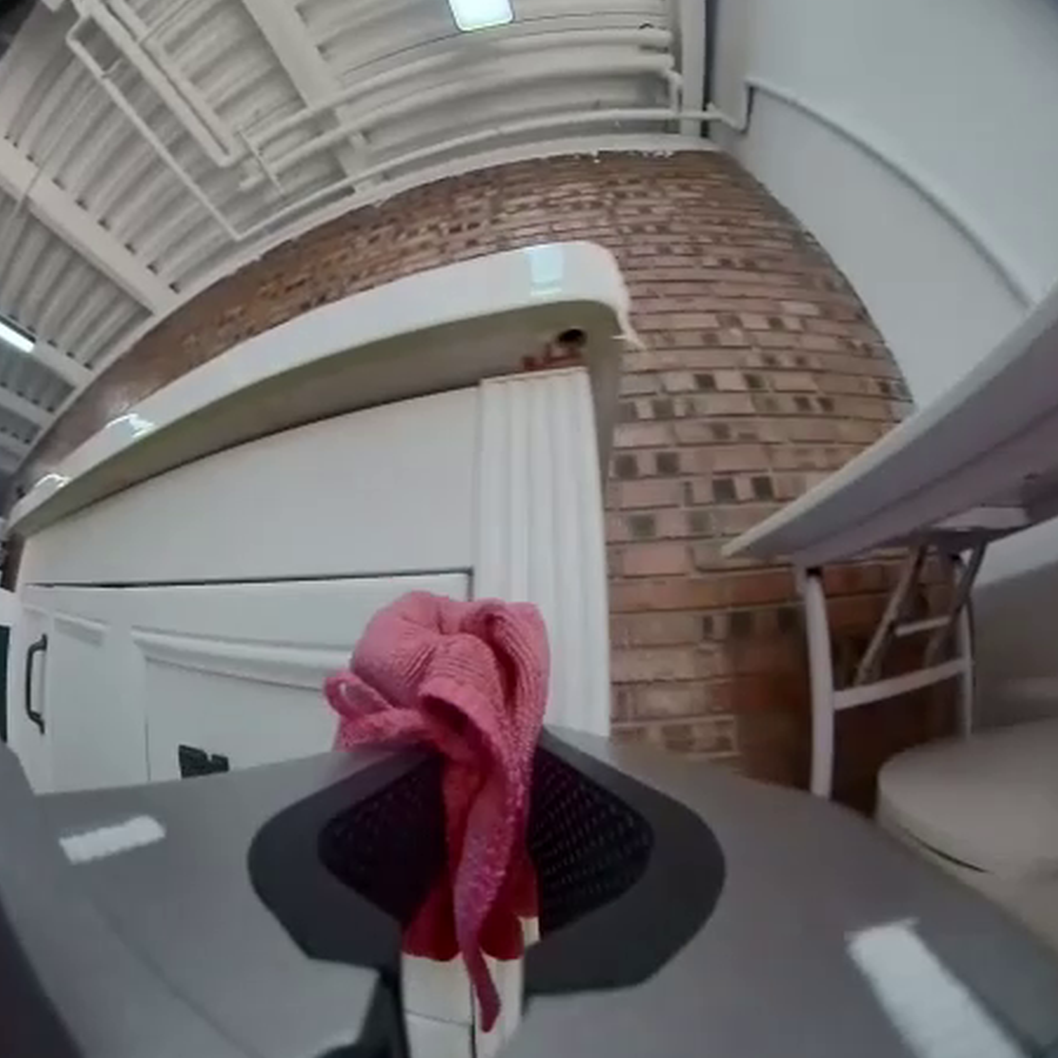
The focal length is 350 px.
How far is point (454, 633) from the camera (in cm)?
10.2
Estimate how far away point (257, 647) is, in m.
0.163
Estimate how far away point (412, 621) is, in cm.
10.2
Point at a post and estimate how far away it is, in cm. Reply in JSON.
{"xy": [541, 551], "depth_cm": 13.6}
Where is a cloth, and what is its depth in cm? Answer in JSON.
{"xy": [452, 701], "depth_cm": 8.6}
